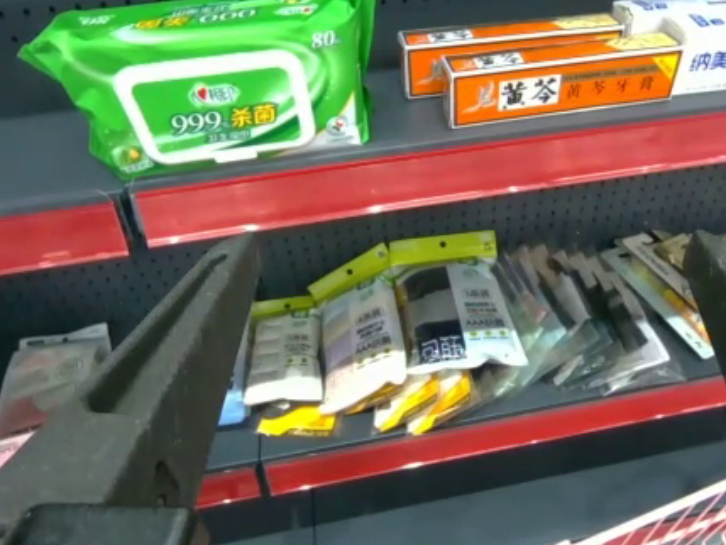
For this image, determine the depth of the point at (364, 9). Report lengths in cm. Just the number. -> 34.6
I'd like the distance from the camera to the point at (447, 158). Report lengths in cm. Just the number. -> 38.2
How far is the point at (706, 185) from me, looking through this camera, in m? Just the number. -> 0.808
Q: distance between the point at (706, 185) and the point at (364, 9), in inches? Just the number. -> 27.7
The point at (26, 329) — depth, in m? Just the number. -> 0.851
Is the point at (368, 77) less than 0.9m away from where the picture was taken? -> yes
